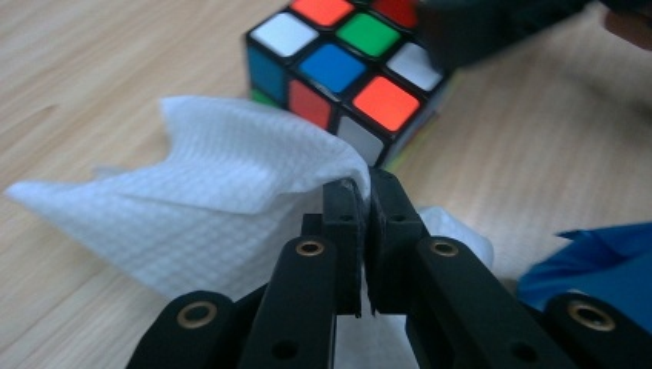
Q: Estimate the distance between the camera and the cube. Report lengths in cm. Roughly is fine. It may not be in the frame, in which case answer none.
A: Looks like 10 cm.
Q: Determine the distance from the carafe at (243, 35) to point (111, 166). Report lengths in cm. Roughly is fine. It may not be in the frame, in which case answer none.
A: none
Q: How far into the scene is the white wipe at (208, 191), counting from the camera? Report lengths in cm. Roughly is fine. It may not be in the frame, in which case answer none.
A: 12 cm from the camera.
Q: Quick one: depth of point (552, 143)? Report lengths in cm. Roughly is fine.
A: Approximately 16 cm.
